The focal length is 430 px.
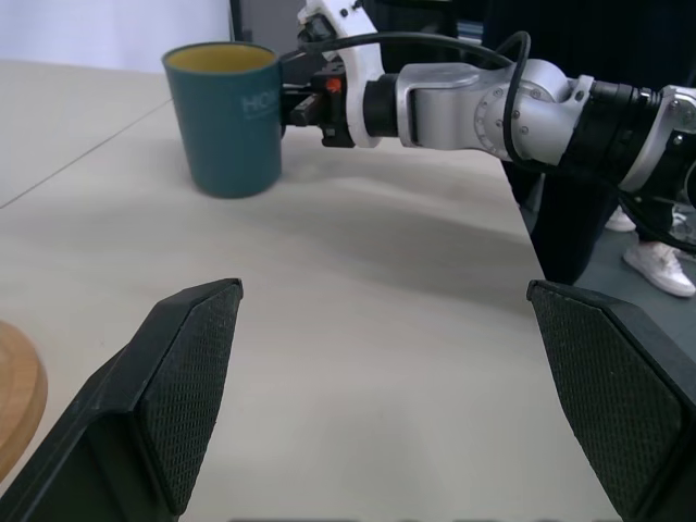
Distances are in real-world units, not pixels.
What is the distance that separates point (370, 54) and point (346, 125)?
2.11 inches

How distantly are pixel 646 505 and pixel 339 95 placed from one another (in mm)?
314

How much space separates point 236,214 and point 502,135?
199mm

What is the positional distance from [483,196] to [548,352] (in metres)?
0.300

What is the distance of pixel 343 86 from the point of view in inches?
12.70

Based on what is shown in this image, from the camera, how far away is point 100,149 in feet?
1.373

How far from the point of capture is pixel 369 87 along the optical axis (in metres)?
0.315

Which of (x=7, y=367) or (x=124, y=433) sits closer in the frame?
(x=124, y=433)

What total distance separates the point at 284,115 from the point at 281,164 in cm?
4.1

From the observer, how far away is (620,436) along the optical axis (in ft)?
0.224

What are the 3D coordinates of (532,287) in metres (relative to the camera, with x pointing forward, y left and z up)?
(0.101, -0.044, -0.006)

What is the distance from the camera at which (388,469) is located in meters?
0.176

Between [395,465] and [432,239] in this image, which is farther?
[432,239]

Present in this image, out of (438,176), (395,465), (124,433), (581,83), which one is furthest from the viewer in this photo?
(438,176)

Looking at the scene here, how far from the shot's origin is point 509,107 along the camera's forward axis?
0.872ft

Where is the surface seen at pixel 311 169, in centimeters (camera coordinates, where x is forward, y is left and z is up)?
(39.5, 3.3, 8.6)

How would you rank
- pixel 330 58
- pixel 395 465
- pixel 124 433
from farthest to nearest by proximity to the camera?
pixel 330 58 > pixel 395 465 > pixel 124 433

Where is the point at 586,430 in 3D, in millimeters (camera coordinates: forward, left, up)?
(77, -44, -31)

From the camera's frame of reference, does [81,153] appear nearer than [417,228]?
No

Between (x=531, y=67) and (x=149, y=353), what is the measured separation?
290 millimetres

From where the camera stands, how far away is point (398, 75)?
315 millimetres

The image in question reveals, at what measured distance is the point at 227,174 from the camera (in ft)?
1.090

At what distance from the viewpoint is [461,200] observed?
0.365 metres
